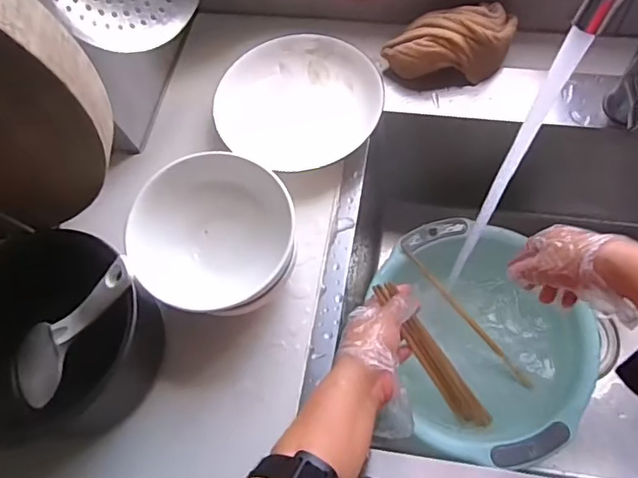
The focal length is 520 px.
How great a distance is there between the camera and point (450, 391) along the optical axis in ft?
1.965

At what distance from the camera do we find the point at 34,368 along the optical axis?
49.0cm

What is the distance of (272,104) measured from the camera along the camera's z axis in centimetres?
58.0

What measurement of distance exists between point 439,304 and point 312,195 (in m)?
0.219

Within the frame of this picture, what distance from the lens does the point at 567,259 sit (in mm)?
435

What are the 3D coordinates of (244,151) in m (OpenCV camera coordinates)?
(-0.076, -0.091, 0.544)

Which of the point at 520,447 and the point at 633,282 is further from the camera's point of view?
the point at 520,447

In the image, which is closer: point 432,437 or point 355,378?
point 355,378

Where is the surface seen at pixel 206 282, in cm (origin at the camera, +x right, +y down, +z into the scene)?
(-9.7, 3.7, 46.7)

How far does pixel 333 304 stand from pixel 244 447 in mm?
145

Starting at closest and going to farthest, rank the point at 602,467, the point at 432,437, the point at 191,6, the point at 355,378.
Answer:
the point at 355,378 < the point at 191,6 < the point at 432,437 < the point at 602,467

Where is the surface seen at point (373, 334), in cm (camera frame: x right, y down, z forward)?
(4.9, 8.4, 46.8)

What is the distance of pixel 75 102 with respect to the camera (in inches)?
14.06

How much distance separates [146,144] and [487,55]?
395 mm

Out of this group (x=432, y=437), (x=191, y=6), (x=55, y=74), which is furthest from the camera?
(x=432, y=437)

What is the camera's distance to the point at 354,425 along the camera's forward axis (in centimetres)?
42.6

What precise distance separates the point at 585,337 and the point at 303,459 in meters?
0.365

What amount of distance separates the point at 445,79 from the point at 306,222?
23.3 cm

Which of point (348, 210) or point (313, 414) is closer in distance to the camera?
point (313, 414)

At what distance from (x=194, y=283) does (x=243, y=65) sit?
27.5cm

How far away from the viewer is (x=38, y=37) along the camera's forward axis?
31.9 cm

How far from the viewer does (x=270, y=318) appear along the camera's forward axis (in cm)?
50.6

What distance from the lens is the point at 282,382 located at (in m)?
0.486
